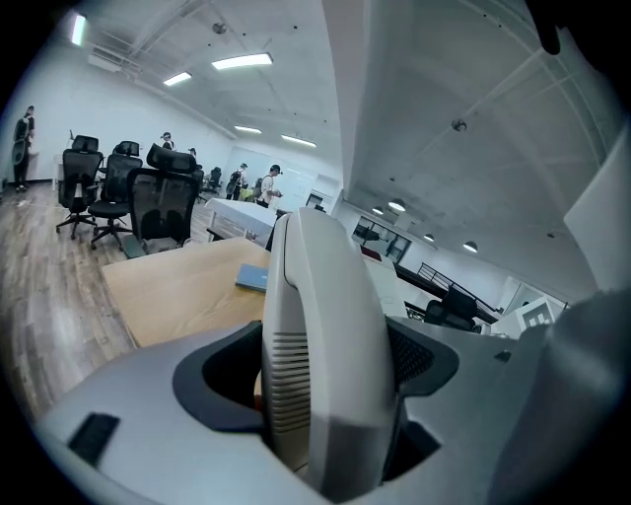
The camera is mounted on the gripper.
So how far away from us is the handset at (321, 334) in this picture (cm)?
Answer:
roughly 6 cm
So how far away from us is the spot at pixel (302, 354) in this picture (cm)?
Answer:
roughly 7 cm
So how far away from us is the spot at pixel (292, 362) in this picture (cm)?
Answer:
roughly 7 cm
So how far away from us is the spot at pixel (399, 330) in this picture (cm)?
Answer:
roughly 6 cm
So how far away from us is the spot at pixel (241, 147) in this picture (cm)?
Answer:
roughly 495 cm
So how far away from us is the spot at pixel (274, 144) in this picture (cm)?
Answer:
roughly 496 cm
